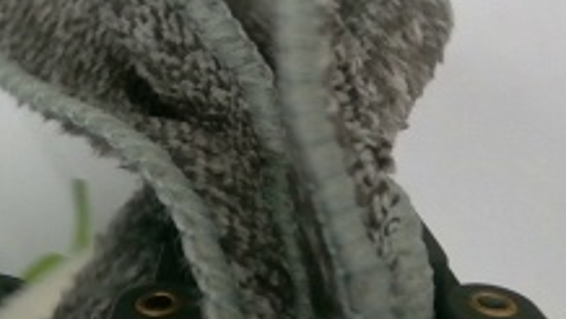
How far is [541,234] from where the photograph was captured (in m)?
0.185

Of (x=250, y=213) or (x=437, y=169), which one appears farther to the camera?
(x=437, y=169)

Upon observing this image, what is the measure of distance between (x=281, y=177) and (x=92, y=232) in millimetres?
154

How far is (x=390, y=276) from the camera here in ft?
0.243

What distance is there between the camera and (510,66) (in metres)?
0.205

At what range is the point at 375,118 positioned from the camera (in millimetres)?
86

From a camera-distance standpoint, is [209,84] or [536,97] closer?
[209,84]

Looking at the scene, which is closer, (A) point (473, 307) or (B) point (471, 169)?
(A) point (473, 307)

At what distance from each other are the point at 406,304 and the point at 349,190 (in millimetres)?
17

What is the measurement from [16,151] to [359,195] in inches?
7.83

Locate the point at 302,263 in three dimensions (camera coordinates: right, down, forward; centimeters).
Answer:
(0.3, 1.5, 7.9)

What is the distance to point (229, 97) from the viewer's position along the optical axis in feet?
0.289

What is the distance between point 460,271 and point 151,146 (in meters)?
0.135

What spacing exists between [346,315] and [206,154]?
0.105ft

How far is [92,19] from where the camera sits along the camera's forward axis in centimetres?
9.1

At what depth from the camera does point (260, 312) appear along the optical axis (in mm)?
74

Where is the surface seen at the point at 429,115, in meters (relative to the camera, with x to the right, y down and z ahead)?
(0.052, -0.015, 0.205)

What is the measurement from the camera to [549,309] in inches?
7.01

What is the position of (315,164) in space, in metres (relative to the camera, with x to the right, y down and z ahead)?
(0.004, 0.001, 0.077)

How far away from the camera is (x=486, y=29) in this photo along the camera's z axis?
0.690 ft

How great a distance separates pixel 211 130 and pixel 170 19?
0.018 m
